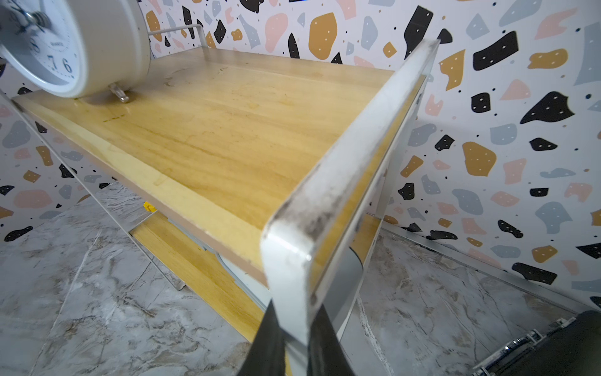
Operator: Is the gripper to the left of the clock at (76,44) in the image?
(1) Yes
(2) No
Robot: 2
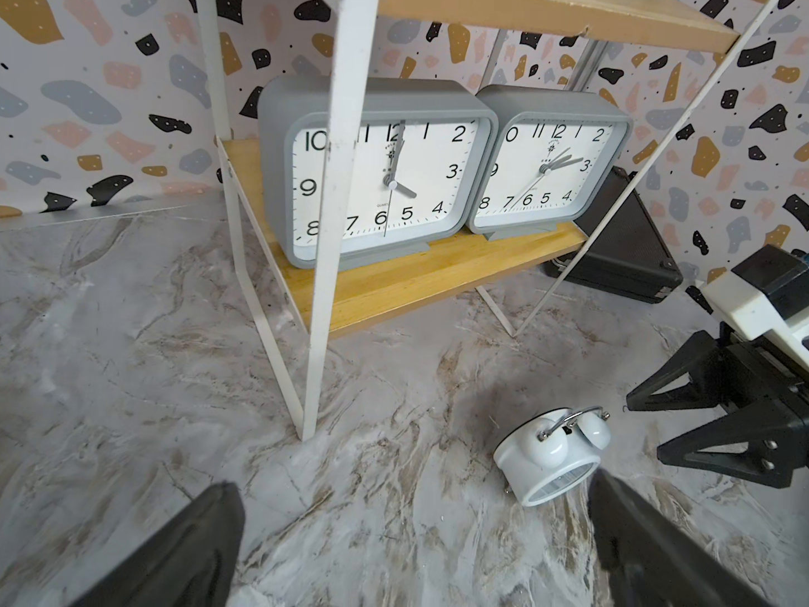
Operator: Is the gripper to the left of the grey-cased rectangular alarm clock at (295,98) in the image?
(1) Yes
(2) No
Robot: 2
